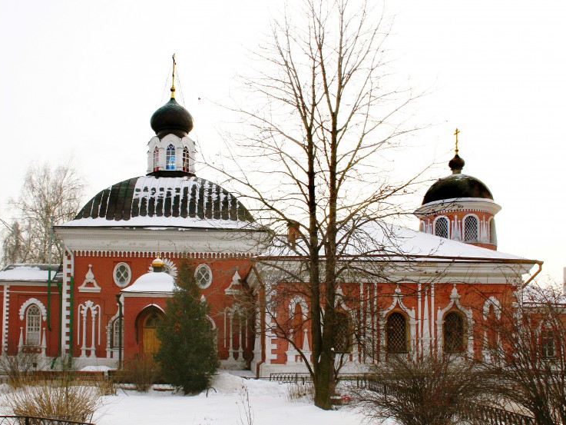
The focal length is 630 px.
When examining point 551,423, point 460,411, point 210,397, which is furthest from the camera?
point 210,397

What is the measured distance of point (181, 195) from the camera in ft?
85.8

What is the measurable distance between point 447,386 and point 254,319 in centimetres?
926

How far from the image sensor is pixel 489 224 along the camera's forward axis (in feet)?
101

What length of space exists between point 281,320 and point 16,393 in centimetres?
1041

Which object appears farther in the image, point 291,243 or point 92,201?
point 92,201

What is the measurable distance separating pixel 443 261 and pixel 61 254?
21386 mm

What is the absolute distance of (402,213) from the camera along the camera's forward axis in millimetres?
12164

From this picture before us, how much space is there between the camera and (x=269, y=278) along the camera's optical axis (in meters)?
15.4

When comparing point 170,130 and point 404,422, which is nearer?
point 404,422

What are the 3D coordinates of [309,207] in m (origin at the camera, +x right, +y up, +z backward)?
(0.54, 0.09, -12.75)

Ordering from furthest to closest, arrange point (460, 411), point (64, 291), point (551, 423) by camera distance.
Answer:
1. point (64, 291)
2. point (460, 411)
3. point (551, 423)

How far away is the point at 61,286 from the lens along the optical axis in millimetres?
25160

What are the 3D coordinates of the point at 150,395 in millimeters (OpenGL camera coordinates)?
(-3455, -4753, -16462)

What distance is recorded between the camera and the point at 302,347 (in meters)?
20.9

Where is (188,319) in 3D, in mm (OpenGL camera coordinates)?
(-2540, -2871, -17030)

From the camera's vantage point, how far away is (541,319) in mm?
8069

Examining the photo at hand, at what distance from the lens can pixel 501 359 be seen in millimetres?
8128

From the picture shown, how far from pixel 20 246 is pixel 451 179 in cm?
2220

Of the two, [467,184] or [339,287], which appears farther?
[467,184]

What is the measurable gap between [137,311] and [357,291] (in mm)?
7951

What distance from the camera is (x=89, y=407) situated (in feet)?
35.7

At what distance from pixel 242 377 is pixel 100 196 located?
1101 cm
